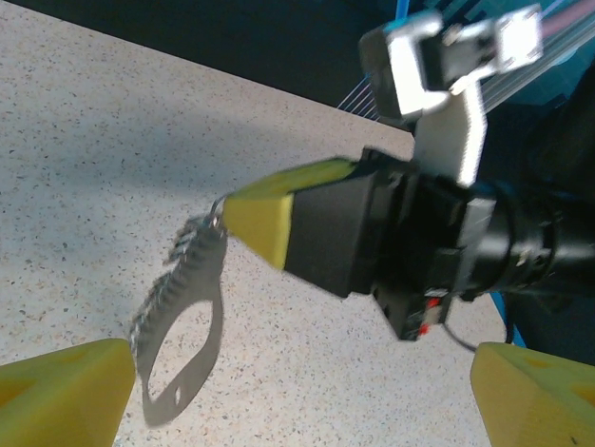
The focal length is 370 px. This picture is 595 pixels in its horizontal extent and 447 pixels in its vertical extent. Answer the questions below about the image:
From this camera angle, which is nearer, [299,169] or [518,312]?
[299,169]

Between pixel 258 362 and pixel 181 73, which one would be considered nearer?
pixel 258 362

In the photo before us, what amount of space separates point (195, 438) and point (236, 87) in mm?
428

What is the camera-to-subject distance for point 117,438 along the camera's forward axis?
0.823 ft

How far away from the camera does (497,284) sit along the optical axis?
0.177 metres

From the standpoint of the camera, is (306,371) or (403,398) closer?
(306,371)

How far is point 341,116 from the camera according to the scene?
2.171ft

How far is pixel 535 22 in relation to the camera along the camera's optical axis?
0.138 meters

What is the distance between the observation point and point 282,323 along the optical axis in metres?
0.377

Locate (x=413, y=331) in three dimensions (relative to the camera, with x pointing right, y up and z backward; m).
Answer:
(0.048, -0.045, -0.153)

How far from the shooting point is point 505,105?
2.386 ft

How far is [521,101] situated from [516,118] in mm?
32

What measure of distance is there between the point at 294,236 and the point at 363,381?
0.305 meters

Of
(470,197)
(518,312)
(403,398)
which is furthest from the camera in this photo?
(518,312)

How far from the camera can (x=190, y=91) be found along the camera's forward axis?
0.459 meters

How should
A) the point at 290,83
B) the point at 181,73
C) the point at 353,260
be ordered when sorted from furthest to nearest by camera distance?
the point at 290,83
the point at 181,73
the point at 353,260

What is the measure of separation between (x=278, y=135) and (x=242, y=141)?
0.068m

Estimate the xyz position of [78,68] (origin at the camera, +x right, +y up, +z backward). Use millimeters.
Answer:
(-225, 159, -376)

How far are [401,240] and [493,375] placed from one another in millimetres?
84

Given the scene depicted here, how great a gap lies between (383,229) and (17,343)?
0.251m

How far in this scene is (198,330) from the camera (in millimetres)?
321

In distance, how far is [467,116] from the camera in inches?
6.01

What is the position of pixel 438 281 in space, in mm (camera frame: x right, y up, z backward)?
(55, -22, -144)
